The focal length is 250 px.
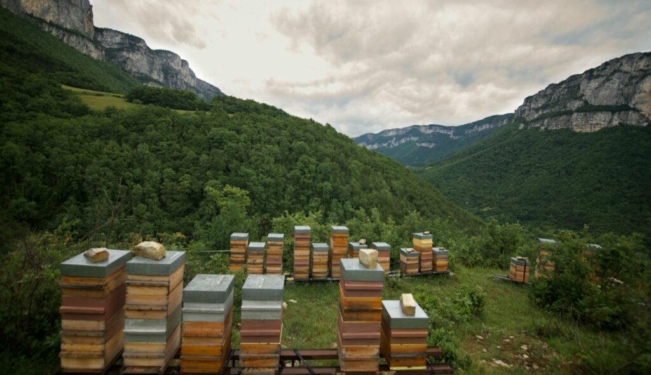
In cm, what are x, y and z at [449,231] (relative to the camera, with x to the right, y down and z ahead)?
(875, 311, 1747)

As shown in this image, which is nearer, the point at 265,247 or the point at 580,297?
the point at 580,297

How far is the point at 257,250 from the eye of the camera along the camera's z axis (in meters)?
8.60

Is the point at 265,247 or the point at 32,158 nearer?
the point at 265,247

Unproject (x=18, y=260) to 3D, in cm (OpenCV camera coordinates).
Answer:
(-530, 125, 426)

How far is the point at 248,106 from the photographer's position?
257ft

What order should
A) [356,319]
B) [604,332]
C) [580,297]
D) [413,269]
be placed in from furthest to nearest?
[413,269] > [580,297] > [604,332] > [356,319]

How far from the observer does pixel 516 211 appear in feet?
243

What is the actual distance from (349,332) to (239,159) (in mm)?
47216

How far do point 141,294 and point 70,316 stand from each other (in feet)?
2.58

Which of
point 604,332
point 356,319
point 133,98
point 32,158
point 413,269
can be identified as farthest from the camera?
point 133,98

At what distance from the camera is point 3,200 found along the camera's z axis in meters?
30.0

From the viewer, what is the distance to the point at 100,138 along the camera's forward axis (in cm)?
4059

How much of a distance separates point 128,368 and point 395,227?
13.3 metres

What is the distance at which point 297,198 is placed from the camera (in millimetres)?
46906

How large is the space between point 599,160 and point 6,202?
5352 inches

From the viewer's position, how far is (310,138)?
6384 centimetres

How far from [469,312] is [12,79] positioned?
81368 mm

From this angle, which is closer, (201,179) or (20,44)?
(201,179)

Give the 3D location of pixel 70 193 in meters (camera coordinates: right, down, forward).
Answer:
(-35.34, 0.79, 34.25)

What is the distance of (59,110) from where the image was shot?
45344 millimetres

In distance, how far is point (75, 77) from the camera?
6794 cm

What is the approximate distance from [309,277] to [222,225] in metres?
11.0
